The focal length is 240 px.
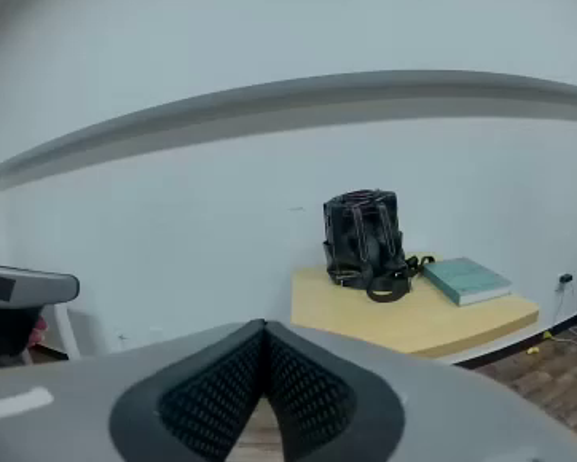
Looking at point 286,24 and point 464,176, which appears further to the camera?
point 464,176

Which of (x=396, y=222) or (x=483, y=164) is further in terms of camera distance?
(x=483, y=164)

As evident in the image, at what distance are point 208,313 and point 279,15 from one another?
132.9 cm

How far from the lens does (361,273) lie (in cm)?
75.6

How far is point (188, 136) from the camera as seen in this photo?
0.95 metres

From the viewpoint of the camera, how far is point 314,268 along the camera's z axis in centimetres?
100.6

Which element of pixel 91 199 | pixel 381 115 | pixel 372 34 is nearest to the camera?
pixel 372 34

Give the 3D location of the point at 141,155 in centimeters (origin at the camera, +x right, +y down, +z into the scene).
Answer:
(-69.5, -35.1, 97.5)

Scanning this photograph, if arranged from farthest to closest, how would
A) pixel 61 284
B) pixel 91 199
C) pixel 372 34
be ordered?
1. pixel 91 199
2. pixel 372 34
3. pixel 61 284

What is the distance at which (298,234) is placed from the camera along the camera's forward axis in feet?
3.32

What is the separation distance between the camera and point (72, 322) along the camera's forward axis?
3.788 ft

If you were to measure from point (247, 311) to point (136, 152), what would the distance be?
3.032 ft

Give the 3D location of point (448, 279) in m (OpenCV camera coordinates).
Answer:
(0.462, 0.146, 0.635)

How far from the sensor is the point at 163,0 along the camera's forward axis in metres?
0.70

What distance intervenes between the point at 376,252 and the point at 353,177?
0.35 meters

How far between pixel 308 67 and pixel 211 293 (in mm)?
1033

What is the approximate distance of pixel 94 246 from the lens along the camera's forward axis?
1065 mm

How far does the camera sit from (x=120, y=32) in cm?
73.3

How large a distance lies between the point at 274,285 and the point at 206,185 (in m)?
0.53

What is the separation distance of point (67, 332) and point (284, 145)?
1.76 meters

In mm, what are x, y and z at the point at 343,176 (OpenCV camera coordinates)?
(228, -223, 962)

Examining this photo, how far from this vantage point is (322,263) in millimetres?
1027

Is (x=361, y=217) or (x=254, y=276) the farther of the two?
(x=254, y=276)
